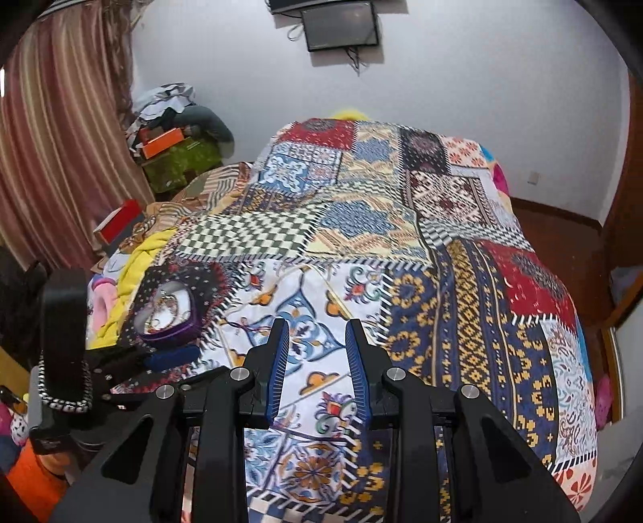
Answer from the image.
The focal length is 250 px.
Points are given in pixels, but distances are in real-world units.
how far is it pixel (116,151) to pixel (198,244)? 168.9 cm
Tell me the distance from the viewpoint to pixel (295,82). 120.9 cm
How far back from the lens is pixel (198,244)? 40.9 cm
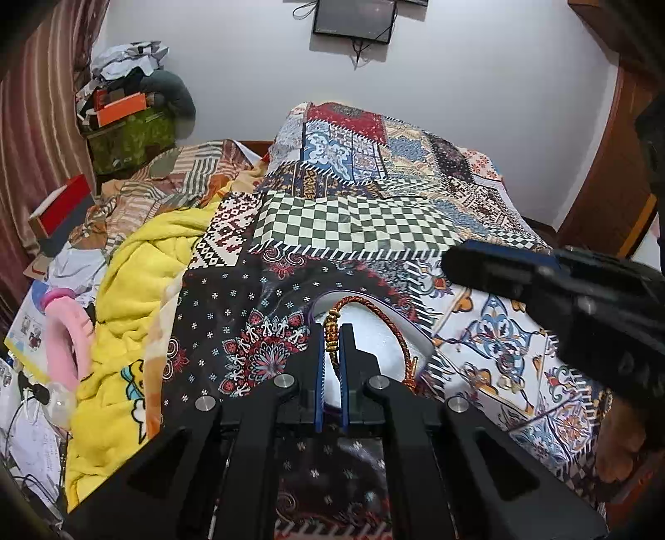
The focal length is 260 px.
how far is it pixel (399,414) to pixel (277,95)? 156.8 cm
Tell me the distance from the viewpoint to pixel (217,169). 78.7 cm
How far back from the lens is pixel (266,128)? 135.0 cm
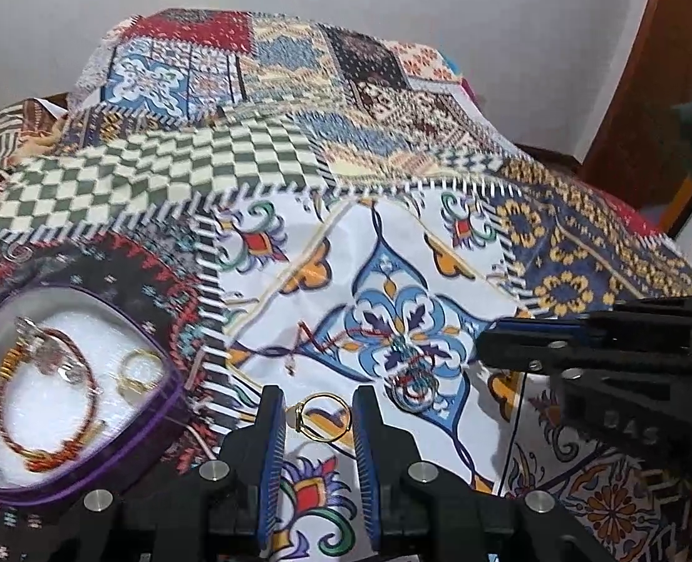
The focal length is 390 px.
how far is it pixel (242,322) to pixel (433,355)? 10.0 cm
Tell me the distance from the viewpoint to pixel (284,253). 21.5 cm
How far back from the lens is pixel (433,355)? 19.8 cm
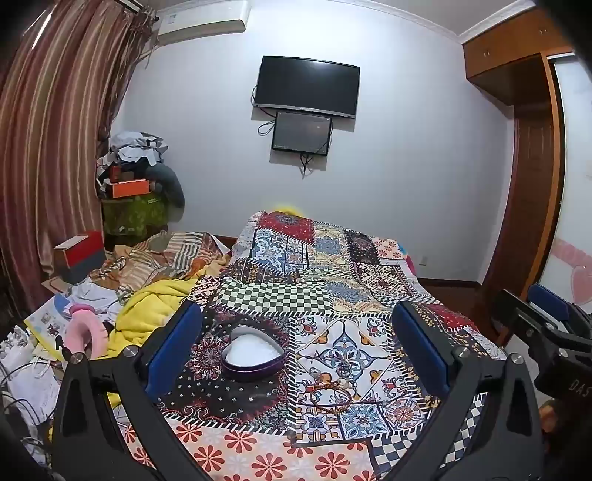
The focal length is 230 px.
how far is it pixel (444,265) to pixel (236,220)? 194.4 cm
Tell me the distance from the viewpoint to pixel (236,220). 176.7 cm
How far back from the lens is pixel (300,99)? 139.9 cm
